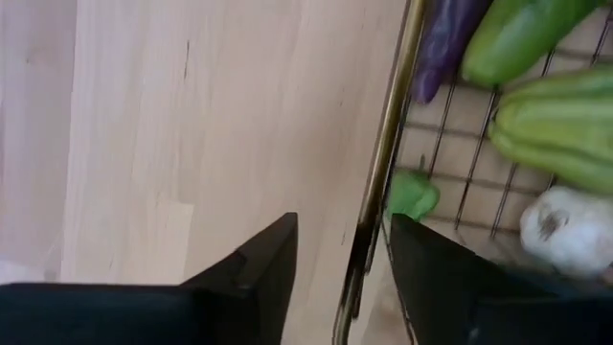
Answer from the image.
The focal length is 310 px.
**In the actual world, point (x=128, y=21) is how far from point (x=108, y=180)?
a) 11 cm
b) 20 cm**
a

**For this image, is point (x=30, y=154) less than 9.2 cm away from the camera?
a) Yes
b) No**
b

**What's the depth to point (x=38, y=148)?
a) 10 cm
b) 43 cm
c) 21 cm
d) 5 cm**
c

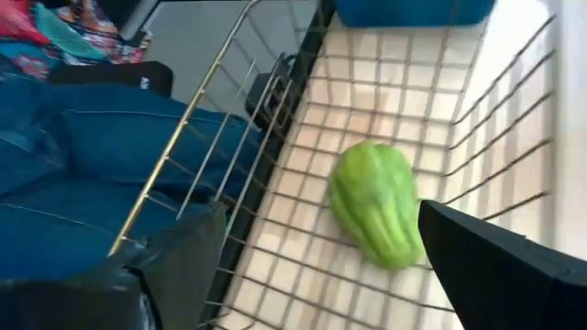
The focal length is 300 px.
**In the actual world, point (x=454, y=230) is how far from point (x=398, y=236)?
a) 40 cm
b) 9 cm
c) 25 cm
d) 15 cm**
d

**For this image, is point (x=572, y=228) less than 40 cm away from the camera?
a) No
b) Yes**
b

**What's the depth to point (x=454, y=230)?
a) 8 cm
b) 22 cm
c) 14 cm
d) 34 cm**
a

